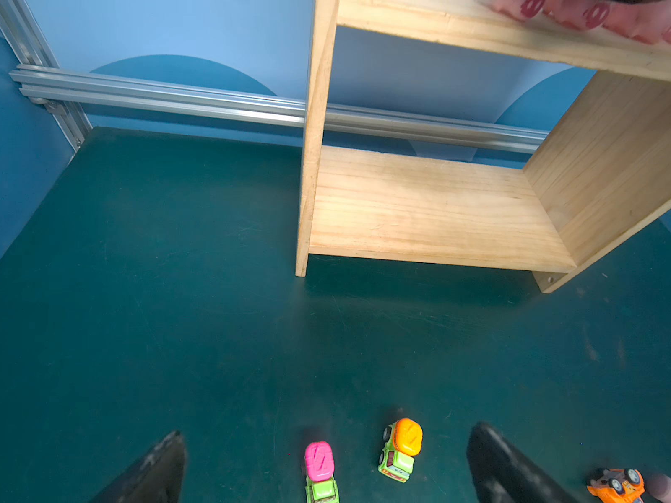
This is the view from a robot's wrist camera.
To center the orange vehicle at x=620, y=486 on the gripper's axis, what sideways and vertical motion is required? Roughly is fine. right by 0.31 m; down by 0.22 m
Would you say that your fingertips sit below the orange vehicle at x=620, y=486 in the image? no
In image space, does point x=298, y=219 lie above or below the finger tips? above
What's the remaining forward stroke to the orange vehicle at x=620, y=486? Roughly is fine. 0.10 m
